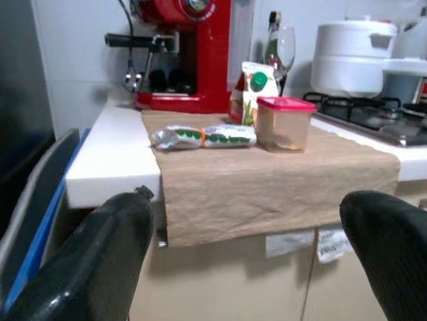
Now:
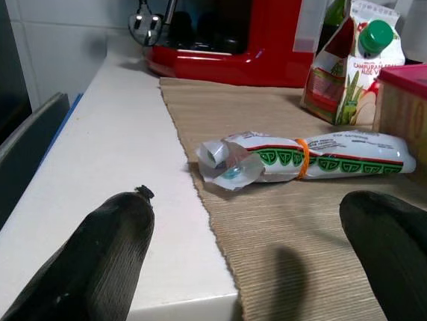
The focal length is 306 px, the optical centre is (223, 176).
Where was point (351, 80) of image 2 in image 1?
[246, 104]
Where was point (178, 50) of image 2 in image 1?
[153, 93]
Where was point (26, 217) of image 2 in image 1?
[82, 158]
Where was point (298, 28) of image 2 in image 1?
[228, 77]
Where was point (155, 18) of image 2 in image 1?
[138, 75]
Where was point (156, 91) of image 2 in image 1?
[139, 118]
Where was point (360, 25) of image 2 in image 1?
[250, 75]
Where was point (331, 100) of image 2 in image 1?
[238, 116]
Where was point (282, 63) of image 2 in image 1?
[221, 98]
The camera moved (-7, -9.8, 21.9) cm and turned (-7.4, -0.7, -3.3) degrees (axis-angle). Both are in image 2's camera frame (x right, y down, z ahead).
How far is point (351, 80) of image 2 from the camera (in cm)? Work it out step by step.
In image 1: (246, 104)
Lens distortion: small
Without the rotation = (246, 104) rotated by (7.4, 0.7, 3.3) degrees = (256, 62)
Shift in x = 256 - 351 = -95 px
Pixels from centre = 256 - 223 = 33 px
Depth = (focal length × move right - pixels from centre × move ahead) / shift = (306 × (-7) - 33 × 21.9) / (-95) = (-2142 - 722.7) / (-95) = -2864.7 / (-95) = 30.2 cm
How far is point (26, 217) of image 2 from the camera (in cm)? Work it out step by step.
In image 1: (82, 158)
Lens distortion: small
Without the rotation = (82, 158) rotated by (7.4, 0.7, 3.3) degrees = (86, 110)
Shift in y = 110 - 217 = -107 px
Pixels from centre = 110 - 176 = -66 px
Depth = (focal length × move down - pixels from centre × move ahead) / shift = (306 × (-9.8) - (-66) × 21.9) / (-107) = (-2998.8 - (-1445.4)) / (-107) = -1553.4 / (-107) = 14.5 cm
